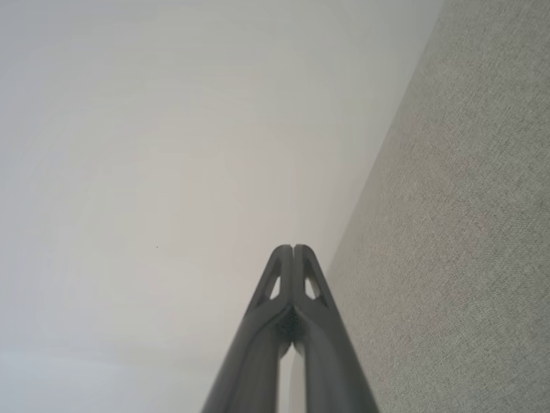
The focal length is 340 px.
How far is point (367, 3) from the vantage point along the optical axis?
479 mm

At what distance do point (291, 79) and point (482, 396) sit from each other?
0.48 metres

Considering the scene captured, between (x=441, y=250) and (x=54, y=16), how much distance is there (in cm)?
57.2

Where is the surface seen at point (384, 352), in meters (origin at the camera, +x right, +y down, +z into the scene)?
(0.094, 0.125, 0.290)

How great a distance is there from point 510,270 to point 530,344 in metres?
0.04

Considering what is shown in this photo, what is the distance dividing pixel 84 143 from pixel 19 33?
174mm

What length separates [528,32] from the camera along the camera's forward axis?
17.9 cm

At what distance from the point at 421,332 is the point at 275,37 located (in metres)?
0.45

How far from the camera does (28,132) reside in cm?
55.1

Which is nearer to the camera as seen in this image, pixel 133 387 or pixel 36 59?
pixel 36 59

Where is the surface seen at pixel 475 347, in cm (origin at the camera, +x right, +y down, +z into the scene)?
(11.3, 8.0, 18.7)

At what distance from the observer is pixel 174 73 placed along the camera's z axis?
516 millimetres

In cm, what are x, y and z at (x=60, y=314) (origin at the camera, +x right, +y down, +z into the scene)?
(-45.4, 22.9, 73.5)

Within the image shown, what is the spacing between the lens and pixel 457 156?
0.23 m

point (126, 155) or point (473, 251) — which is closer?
point (473, 251)

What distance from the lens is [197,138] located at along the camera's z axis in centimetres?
55.1

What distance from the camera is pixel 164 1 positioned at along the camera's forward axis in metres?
0.48

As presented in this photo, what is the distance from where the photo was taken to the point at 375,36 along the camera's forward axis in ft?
1.66

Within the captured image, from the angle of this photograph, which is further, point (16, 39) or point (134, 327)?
point (134, 327)

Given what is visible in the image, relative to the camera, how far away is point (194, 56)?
20.20 inches

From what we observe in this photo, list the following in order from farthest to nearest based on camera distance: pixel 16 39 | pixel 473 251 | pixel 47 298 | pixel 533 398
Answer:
pixel 47 298 → pixel 16 39 → pixel 473 251 → pixel 533 398

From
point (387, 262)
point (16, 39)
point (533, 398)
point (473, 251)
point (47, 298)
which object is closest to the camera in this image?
point (533, 398)

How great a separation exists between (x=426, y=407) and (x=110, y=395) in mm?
867
